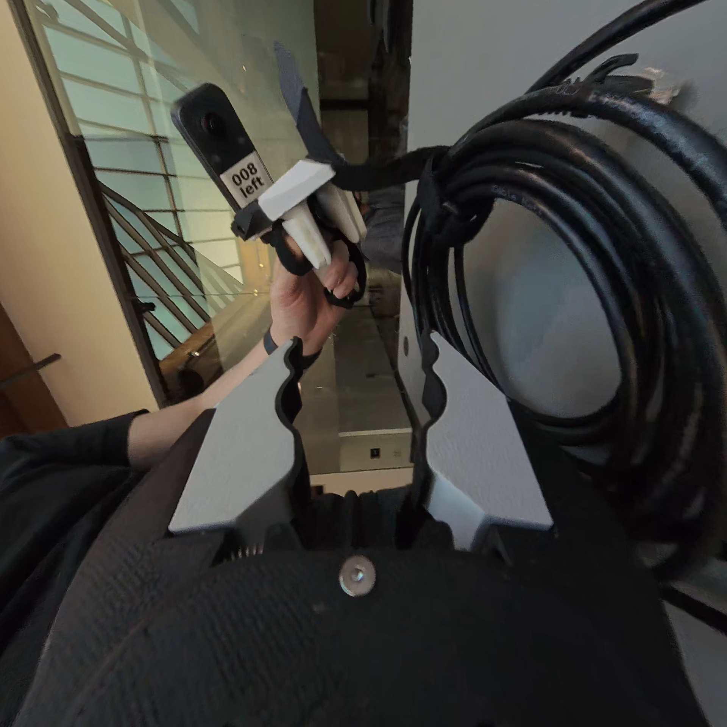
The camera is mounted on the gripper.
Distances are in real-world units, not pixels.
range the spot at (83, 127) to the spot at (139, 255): 878 mm
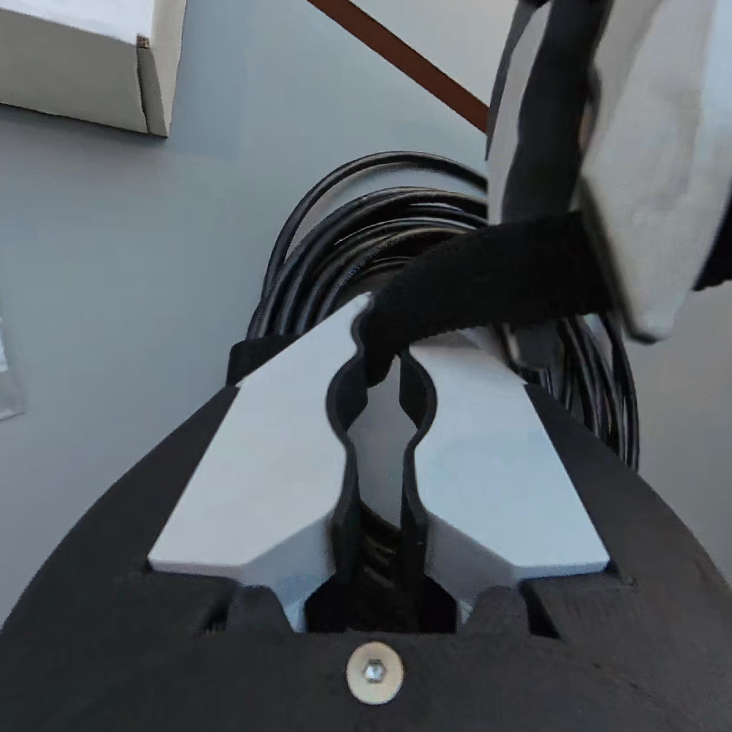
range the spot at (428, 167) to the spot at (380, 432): 147 mm
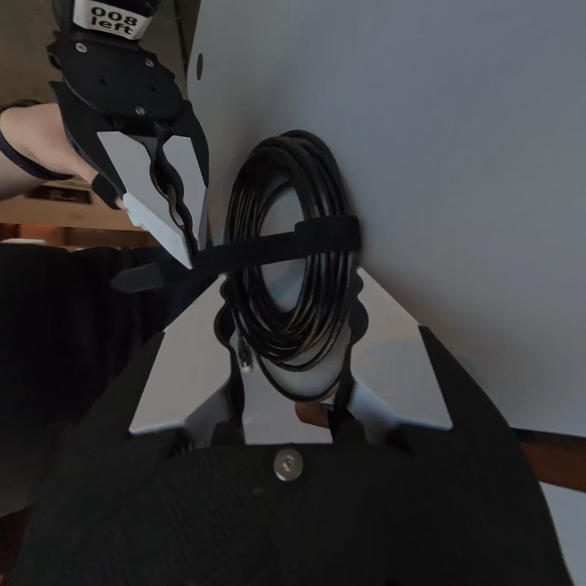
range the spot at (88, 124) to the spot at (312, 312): 188 mm
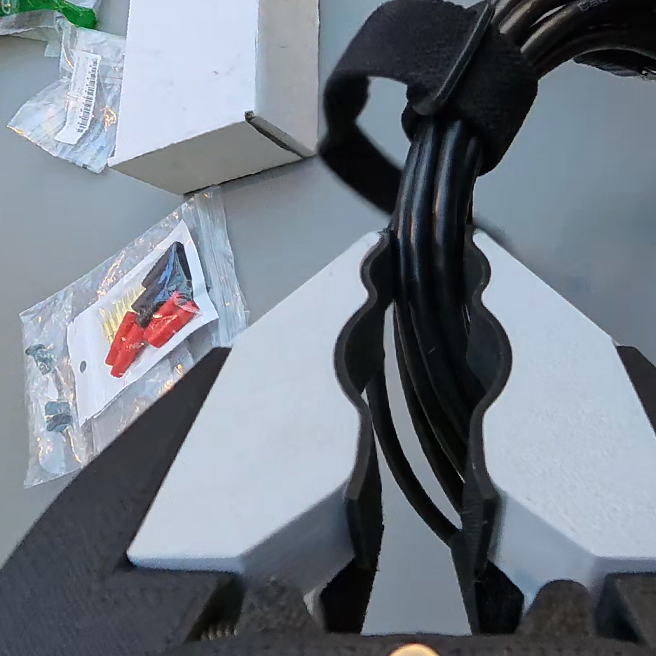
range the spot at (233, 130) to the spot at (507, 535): 285 mm
